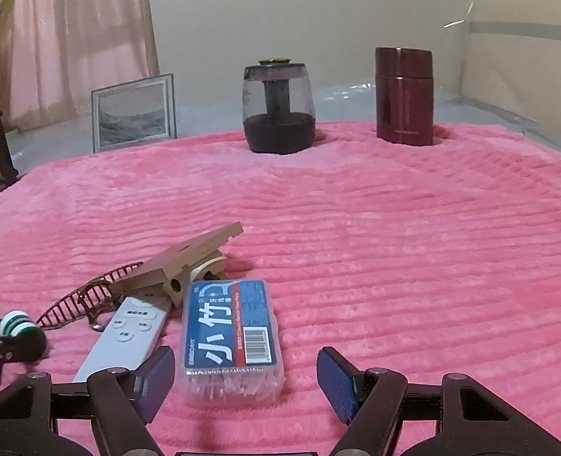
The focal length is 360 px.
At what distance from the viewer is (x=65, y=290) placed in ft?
0.938

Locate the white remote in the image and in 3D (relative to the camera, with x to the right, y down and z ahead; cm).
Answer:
[123,339], at (-10.1, 7.1, 21.0)

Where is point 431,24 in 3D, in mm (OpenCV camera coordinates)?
(629, -839, 1218)

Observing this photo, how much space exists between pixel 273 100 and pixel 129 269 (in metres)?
0.397

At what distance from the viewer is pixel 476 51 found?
3.870 ft

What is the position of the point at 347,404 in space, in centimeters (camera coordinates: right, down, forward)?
(2.0, 4.9, 9.2)

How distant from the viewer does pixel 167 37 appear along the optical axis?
1188 millimetres

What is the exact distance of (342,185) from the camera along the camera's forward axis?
0.439 meters

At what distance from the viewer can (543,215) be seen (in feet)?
1.176

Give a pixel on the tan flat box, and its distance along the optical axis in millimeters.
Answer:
[181, 257], 248 millimeters

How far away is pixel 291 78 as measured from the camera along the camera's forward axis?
57.2 centimetres

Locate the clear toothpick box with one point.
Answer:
(231, 342)

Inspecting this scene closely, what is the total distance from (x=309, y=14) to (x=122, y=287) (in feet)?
4.240

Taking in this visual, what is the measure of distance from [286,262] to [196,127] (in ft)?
2.151

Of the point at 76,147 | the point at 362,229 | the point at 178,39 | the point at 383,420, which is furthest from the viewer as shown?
the point at 178,39

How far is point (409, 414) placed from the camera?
0.255 feet

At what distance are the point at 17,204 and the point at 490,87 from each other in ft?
4.902

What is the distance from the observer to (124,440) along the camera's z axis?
5.5 cm

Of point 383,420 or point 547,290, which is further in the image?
point 547,290

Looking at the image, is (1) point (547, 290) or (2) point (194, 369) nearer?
(2) point (194, 369)
